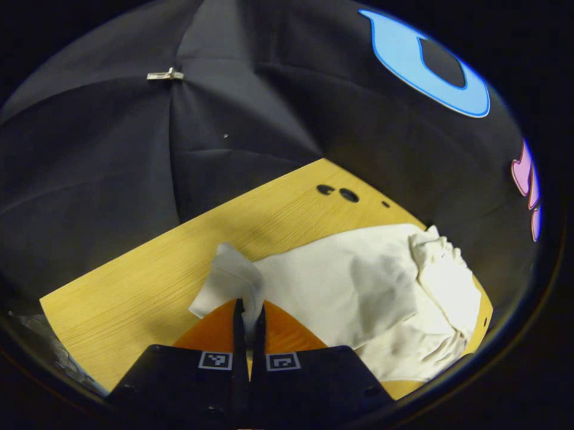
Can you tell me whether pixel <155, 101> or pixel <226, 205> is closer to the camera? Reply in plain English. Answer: Of pixel <155, 101> and pixel <226, 205>, the camera is closer to pixel <226, 205>.
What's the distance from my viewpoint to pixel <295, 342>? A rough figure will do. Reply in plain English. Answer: From the lens, pixel <295, 342> is about 79 millimetres away.
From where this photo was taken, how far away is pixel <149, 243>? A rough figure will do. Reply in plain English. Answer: Pixel <149, 243> has a depth from the camera of 202 millimetres.
